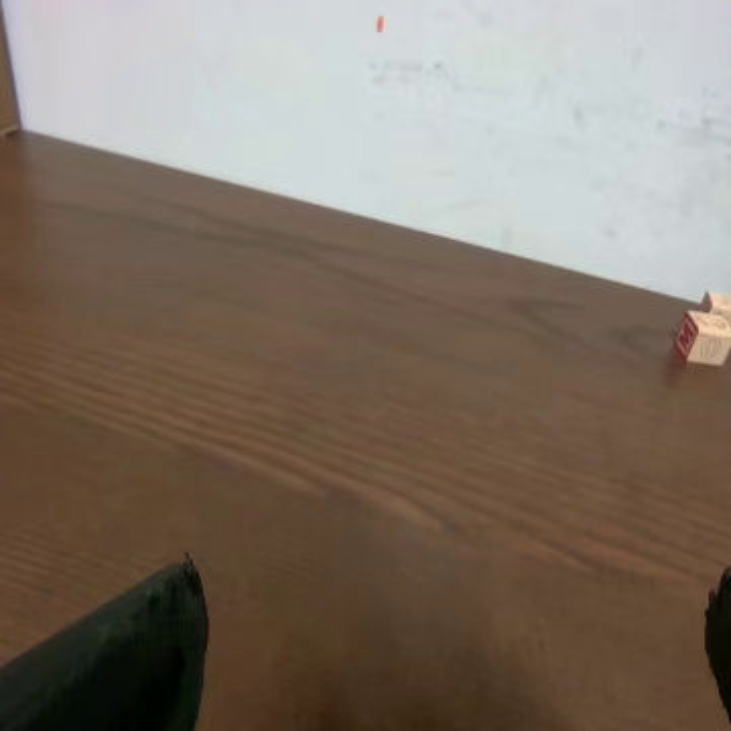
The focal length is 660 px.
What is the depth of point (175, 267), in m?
0.49
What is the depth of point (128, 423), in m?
0.34
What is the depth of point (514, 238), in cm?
61.3
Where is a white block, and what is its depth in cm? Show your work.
Position in the image: (705, 336)
Opposite edges: (681, 328), (728, 348)
Apparent span = sqrt((728 - 681)^2 + (348 - 328)^2) = 51 px
Real span ≈ 3.8 cm
Depth = focal length * real span / apparent span = 660 * 3.8 / 51 = 49.2 cm
